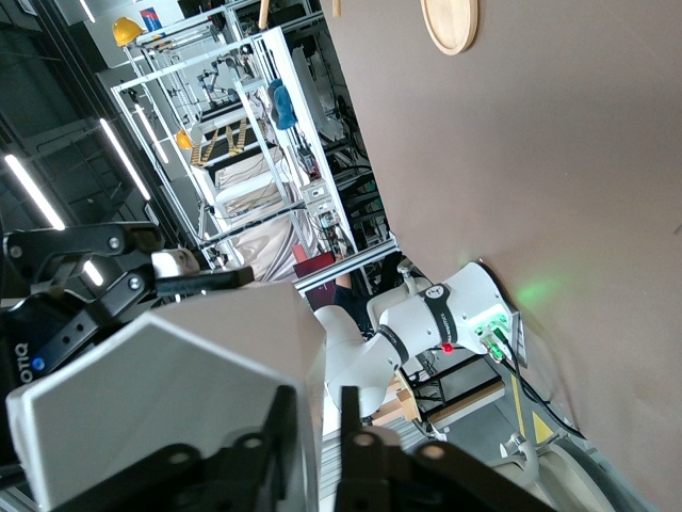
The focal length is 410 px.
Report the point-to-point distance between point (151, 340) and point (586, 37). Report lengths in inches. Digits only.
19.1
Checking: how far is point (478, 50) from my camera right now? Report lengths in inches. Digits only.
23.5
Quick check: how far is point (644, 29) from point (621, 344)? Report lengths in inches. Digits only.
15.6
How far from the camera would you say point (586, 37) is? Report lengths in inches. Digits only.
16.4
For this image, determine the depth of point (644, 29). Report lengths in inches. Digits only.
14.1
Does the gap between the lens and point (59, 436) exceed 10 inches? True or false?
False.
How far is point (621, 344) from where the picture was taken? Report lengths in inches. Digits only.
22.1
